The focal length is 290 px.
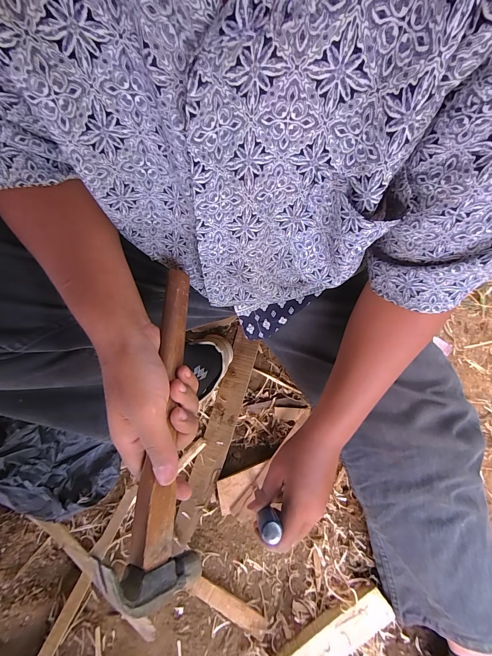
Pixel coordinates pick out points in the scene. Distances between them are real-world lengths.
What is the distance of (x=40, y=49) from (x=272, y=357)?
55.2 centimetres

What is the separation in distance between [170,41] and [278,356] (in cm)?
33.8

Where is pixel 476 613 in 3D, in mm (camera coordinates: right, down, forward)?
(337, 417, 423)

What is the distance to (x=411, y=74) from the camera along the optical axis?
0.461ft

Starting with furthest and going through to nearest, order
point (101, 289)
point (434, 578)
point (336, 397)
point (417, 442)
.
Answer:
point (434, 578)
point (417, 442)
point (336, 397)
point (101, 289)

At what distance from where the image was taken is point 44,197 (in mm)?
254

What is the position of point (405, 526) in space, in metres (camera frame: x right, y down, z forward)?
(0.231, 0.287, 0.419)

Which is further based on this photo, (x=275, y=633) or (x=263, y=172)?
(x=275, y=633)

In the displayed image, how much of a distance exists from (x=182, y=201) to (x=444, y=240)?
222 millimetres

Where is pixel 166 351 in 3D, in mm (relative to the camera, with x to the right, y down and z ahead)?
(-74, 22, 270)

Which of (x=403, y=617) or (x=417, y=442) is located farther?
(x=403, y=617)

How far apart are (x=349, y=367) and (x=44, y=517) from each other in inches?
24.03

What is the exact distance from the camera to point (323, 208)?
237 mm

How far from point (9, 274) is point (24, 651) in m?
0.685

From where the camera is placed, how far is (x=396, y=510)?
0.422 meters

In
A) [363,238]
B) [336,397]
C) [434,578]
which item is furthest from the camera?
[434,578]

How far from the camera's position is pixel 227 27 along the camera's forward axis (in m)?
0.129

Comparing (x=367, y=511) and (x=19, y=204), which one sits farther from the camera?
(x=367, y=511)

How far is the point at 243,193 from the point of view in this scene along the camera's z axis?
22.6cm

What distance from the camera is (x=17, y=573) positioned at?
53.4cm

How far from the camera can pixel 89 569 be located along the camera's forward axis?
51.1 centimetres

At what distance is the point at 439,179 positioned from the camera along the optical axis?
19.7 cm

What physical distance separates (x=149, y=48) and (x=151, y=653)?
2.654 feet
